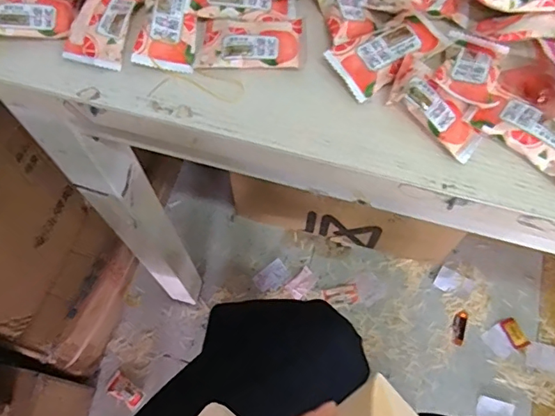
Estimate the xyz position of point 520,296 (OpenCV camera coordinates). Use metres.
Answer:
(0.474, 0.173, 1.007)

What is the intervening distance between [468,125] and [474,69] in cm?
3.3

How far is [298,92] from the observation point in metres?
0.320

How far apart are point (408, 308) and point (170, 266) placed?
19.35 inches

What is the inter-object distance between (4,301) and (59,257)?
4.50 inches

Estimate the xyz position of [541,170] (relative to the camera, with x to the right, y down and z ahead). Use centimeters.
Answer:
(15.4, -2.2, 29.9)

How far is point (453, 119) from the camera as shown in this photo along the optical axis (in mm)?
304

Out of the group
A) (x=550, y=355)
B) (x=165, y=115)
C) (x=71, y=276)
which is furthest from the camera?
(x=550, y=355)

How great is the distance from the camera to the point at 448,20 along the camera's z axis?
0.343 m

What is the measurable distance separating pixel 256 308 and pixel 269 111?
0.267 meters

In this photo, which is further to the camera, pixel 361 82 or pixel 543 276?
pixel 543 276

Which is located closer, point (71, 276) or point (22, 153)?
point (22, 153)

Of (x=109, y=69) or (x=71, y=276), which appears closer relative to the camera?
(x=109, y=69)

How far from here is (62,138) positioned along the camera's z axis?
1.327 feet

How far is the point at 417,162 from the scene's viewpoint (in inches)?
12.04

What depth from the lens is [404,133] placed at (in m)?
0.312

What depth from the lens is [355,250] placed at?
1033 millimetres

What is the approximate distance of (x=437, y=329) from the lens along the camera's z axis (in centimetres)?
97.5

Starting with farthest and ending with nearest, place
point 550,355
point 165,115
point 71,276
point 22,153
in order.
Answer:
point 550,355 → point 71,276 → point 22,153 → point 165,115

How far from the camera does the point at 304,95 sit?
0.320 metres

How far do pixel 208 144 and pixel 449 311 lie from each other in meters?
0.799

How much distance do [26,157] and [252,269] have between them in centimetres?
53.1

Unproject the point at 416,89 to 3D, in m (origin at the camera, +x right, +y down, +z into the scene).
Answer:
(0.083, -0.071, 0.303)
